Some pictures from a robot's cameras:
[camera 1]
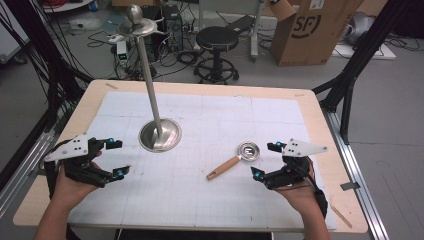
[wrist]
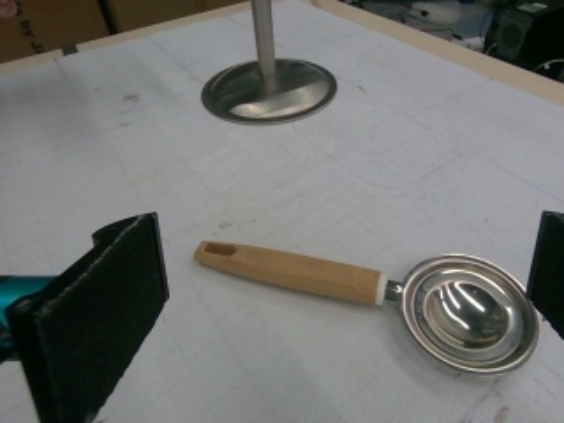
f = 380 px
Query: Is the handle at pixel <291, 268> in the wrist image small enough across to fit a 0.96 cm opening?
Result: nope
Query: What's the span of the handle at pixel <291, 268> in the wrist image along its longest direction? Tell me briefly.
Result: Looks like 12.8 cm.
